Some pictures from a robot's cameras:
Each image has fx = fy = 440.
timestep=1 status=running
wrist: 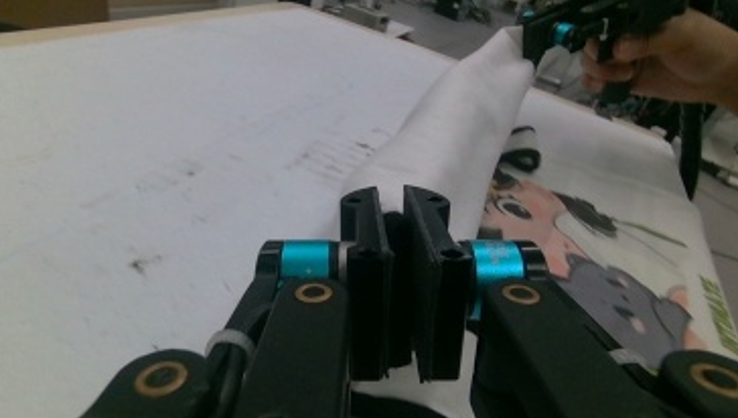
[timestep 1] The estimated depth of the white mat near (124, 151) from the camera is 24.5 cm.
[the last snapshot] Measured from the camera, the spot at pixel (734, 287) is 138.2 cm away.
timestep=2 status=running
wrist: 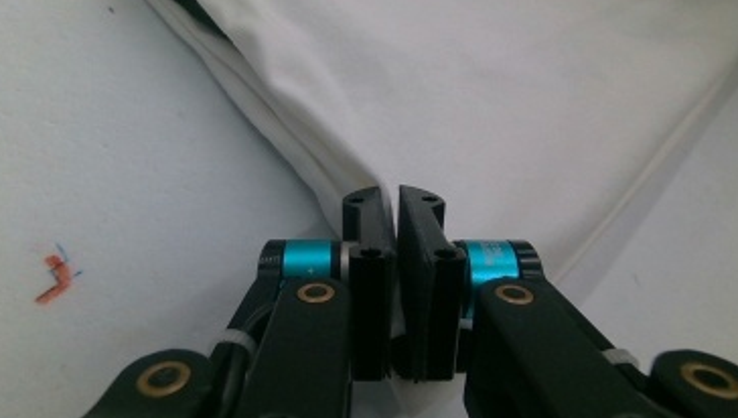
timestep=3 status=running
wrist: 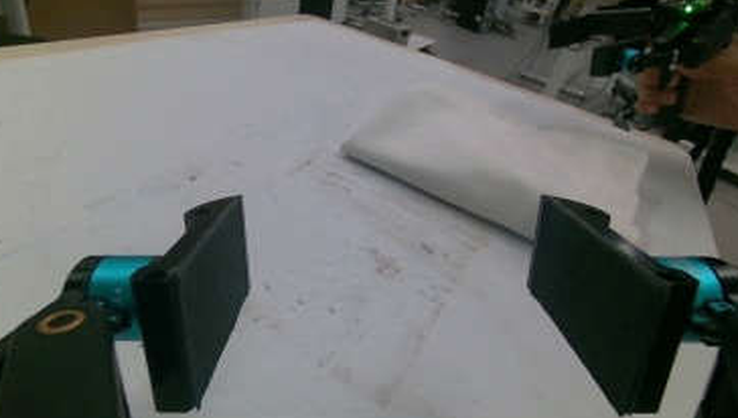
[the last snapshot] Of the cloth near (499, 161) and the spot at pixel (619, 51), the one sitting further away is the spot at pixel (619, 51).
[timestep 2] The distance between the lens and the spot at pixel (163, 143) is 11.9 cm.
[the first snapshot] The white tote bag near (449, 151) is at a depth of 20.5 cm.
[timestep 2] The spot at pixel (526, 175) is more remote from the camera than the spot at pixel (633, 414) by 10.6 cm.
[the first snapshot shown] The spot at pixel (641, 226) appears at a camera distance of 32.3 cm.
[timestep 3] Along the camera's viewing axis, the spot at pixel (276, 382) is 15.4 cm out.
